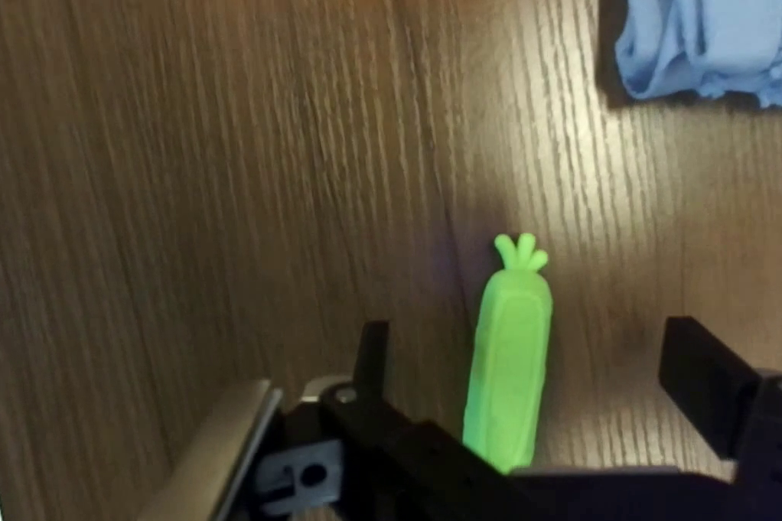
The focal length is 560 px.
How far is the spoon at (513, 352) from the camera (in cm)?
16.6
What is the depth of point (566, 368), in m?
0.183
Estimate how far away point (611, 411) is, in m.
0.186
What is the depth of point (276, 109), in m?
0.176
